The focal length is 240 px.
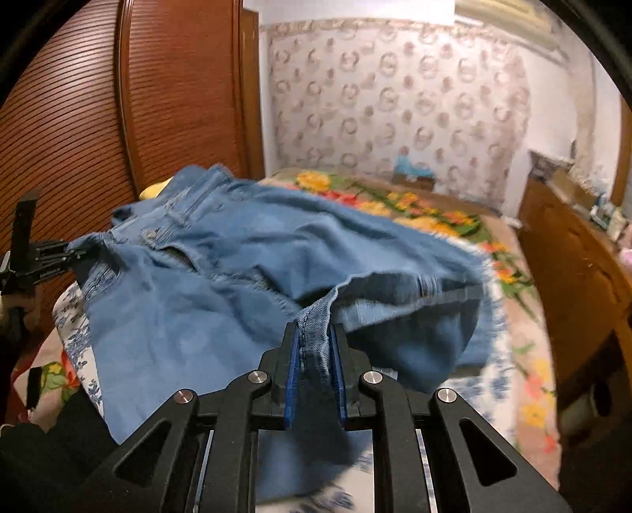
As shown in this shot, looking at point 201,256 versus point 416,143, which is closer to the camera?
point 201,256

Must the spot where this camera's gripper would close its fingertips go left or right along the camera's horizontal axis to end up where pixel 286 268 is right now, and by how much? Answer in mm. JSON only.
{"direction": "left", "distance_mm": 34}

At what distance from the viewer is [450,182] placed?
65.82 inches

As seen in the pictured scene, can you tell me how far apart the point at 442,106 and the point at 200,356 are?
2.063 m

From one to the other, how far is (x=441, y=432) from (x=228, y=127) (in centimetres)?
140.7

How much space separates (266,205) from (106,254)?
11.44 inches

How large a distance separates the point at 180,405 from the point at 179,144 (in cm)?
114.2

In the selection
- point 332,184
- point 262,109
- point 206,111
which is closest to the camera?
point 206,111

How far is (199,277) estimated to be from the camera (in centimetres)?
30.0

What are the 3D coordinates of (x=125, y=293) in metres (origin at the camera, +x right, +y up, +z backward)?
(-0.269, -0.034, -0.273)

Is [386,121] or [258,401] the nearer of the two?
[258,401]

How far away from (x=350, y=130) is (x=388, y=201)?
1012 mm

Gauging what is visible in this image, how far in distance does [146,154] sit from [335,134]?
156.7cm

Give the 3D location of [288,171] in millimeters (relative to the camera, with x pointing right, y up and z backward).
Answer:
(-159, 630, -1478)

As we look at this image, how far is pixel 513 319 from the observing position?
0.554 m

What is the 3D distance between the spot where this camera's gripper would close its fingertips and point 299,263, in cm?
17.5

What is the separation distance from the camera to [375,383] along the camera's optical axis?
7.3cm

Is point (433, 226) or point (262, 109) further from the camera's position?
point (262, 109)

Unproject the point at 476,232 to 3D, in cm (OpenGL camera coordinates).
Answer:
(77.3, 17.9, -96.4)

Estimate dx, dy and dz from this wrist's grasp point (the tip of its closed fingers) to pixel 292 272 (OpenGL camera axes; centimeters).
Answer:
(-2.6, 3.4, -16.0)

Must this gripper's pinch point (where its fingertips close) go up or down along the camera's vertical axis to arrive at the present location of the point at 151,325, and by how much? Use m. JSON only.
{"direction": "down", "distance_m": 0.033}

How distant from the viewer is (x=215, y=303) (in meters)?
0.266

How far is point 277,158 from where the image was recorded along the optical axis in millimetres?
2219

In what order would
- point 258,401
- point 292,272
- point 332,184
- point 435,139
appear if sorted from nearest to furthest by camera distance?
point 258,401, point 292,272, point 332,184, point 435,139

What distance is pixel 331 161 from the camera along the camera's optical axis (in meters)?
2.013

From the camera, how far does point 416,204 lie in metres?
1.160

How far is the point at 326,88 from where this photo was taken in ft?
5.314
